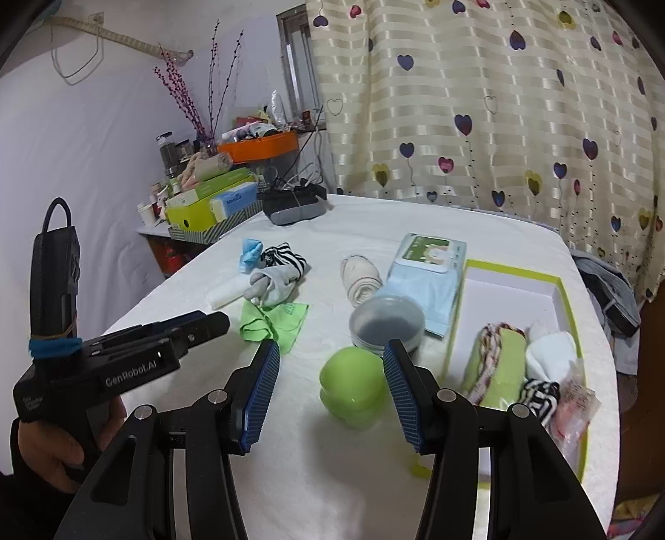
The estimated depth of the lime-edged box at (515, 298) from the camera is 294 millimeters.
As the crow flies, the grey tub at (386, 324) to the lime round container at (352, 384) is 67 millimeters.
Measured from the camera, the point at (206, 82) is 830 millimeters away.
The distance from the camera to the grey tub at (386, 324) is 226 millimeters.
